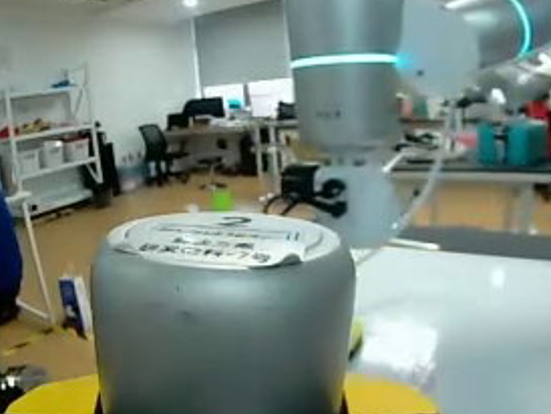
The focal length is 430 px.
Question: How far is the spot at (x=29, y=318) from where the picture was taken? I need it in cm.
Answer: 209

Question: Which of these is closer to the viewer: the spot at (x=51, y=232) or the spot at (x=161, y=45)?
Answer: spot at (x=51, y=232)

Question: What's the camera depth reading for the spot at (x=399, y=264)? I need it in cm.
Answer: 68

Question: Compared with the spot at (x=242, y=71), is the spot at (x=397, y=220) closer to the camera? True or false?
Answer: True

